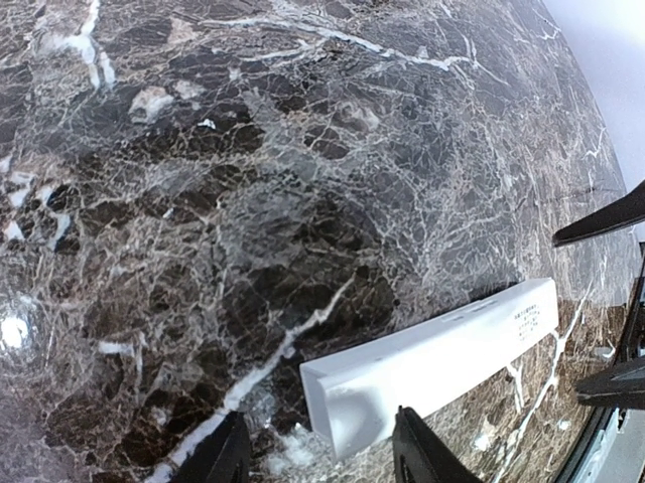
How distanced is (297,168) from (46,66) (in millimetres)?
105

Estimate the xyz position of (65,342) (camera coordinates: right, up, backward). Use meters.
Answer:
(-0.075, -0.030, -0.083)

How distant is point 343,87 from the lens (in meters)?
0.144

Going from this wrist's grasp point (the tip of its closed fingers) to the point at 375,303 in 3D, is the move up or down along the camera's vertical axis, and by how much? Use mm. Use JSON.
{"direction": "up", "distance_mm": 30}

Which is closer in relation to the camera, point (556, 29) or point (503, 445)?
point (503, 445)

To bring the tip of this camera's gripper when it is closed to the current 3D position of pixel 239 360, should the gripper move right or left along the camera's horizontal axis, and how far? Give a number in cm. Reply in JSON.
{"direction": "left", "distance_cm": 2.7}

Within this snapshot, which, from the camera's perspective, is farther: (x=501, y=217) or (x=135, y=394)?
(x=501, y=217)

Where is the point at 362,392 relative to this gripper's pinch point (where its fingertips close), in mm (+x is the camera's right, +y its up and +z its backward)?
(12, 9, -4)

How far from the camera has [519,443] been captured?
17.2 cm

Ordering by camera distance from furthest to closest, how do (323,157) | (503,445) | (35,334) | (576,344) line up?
(576,344) → (503,445) → (323,157) → (35,334)

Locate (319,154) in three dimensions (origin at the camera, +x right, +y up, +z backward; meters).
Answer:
(0.002, 0.035, -0.133)

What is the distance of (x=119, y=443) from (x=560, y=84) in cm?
48.3

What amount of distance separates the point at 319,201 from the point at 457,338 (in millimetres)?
73

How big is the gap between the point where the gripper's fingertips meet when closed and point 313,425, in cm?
0.9

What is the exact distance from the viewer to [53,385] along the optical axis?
0.078 meters

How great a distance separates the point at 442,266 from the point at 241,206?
0.096m

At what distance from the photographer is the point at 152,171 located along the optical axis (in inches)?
4.06

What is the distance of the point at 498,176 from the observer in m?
0.190

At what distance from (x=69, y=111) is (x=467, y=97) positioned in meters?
0.211

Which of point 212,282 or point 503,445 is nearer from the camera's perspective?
point 212,282

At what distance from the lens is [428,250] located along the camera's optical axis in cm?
15.2

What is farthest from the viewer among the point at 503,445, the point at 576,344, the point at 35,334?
the point at 576,344

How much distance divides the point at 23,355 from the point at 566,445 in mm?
362

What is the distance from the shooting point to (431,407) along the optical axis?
108mm

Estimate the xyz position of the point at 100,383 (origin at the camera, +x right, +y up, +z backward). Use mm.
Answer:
(-65, -43, -86)

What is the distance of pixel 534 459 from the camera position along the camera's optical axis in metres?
0.180

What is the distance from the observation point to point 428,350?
0.362ft
